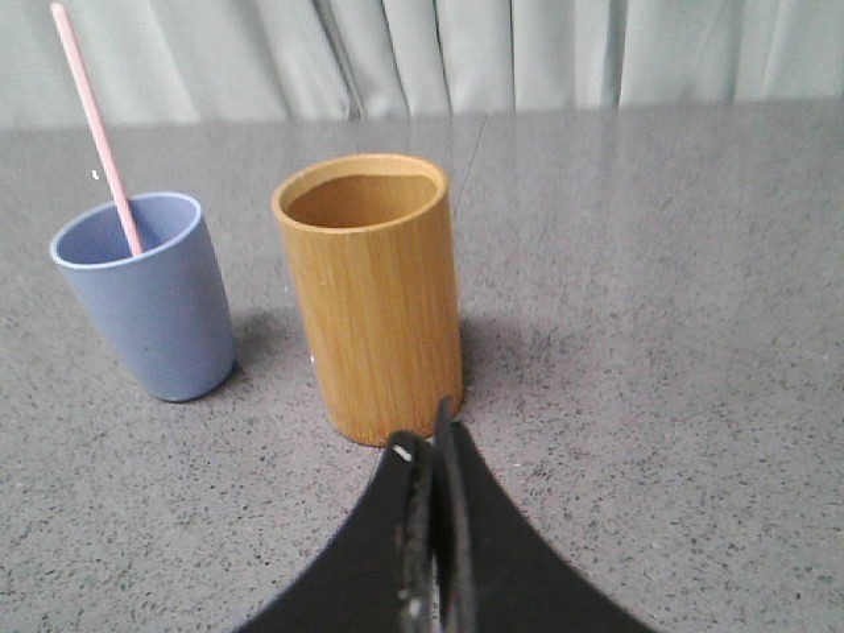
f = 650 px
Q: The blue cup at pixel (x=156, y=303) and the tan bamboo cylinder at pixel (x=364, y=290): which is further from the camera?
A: The blue cup
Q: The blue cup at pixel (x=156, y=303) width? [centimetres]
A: 7.1 cm
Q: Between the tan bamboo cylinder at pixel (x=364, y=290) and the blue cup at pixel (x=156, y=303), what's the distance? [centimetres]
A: 12.5 cm
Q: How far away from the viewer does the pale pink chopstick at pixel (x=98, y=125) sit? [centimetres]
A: 36.4 cm
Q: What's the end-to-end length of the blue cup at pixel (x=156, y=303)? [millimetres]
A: 121 mm
